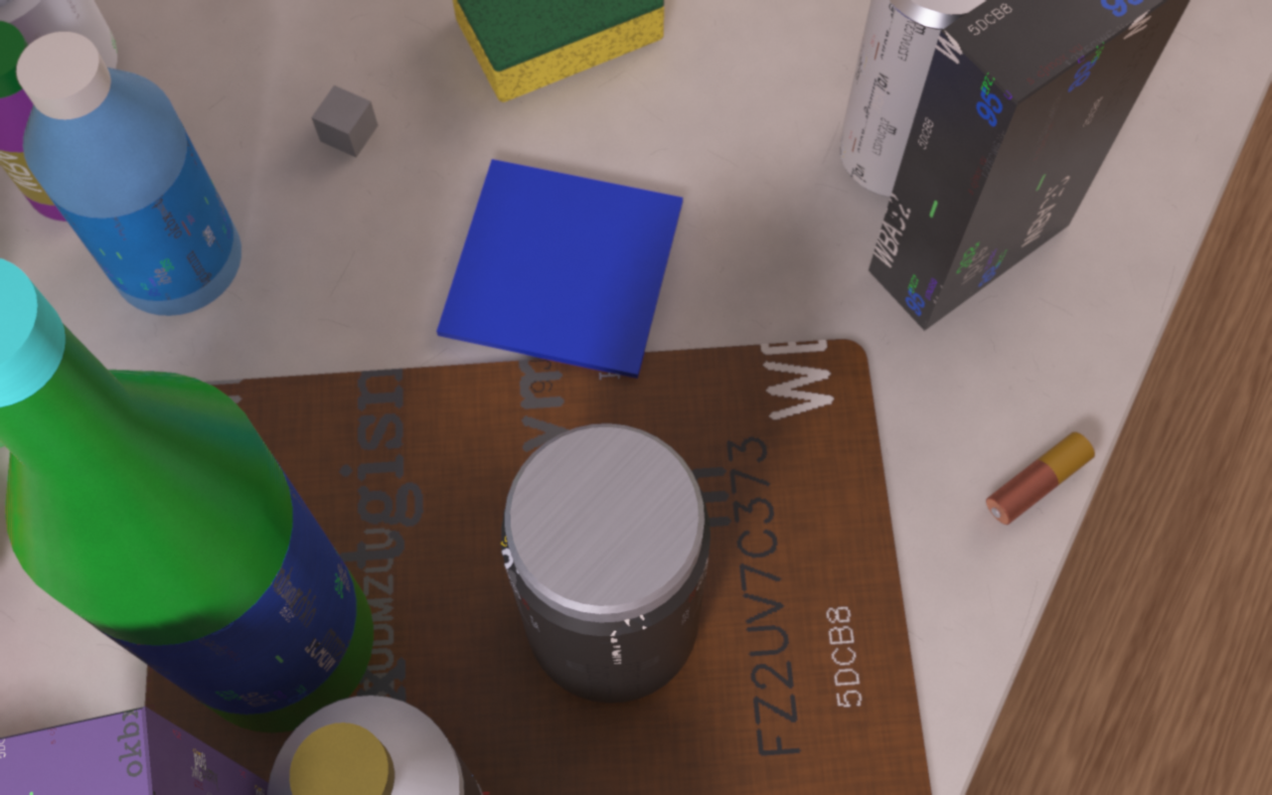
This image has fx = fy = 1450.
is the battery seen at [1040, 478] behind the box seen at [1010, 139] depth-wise Yes.
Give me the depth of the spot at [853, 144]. 661 millimetres.
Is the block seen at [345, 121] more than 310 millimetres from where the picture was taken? Yes.
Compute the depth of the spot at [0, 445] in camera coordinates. 632 millimetres.
